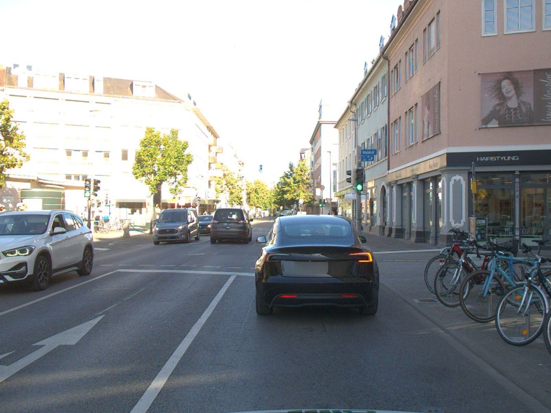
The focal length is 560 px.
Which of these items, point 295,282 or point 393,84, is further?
point 393,84

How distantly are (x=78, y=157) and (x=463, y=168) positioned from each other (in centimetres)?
6772

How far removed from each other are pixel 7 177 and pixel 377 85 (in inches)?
958

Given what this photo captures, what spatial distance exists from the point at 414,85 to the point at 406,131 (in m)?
2.87

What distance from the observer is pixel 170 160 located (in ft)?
131

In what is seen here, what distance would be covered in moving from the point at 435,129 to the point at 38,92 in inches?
2495

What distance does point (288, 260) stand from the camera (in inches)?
297

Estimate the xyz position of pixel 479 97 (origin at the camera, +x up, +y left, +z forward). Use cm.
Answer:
(418, -824, 2207)

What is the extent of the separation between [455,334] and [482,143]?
1660 cm

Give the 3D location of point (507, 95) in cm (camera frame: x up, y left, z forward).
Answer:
(422, -920, 2166)

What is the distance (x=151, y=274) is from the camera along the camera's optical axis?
1365 cm

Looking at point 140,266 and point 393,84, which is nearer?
point 140,266

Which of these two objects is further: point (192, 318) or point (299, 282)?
point (192, 318)

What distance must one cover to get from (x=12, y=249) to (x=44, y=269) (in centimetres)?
72

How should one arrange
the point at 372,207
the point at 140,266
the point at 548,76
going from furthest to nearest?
the point at 372,207 > the point at 548,76 > the point at 140,266

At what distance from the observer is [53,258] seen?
1193cm

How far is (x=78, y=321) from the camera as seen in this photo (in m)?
7.96

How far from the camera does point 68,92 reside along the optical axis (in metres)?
75.6

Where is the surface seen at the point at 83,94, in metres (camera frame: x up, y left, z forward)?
(14.36, 25.87, 76.36)

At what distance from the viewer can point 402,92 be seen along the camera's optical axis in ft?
103

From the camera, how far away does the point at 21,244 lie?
1115 centimetres

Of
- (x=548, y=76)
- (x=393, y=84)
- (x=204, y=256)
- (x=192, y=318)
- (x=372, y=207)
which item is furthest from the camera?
(x=372, y=207)

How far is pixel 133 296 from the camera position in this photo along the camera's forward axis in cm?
1000
